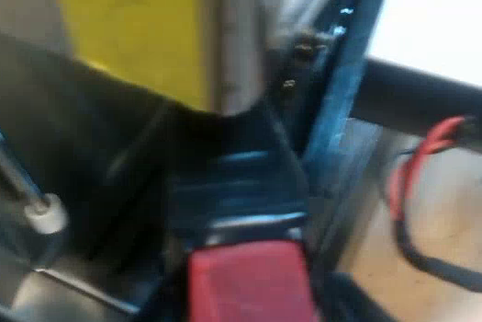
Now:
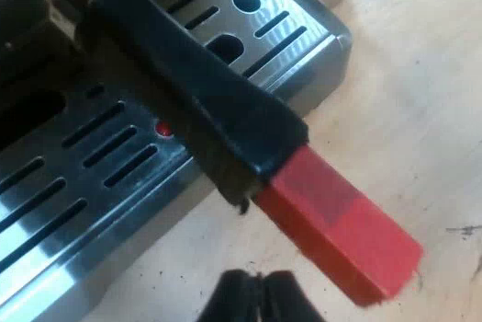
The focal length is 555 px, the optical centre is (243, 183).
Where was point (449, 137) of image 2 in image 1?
out of view
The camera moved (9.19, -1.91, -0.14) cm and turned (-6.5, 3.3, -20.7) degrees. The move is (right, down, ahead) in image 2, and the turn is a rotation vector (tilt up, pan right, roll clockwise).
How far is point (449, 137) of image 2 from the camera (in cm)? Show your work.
Match in image 1: out of view, so can't triangulate
Depth ≈ 44.7 cm
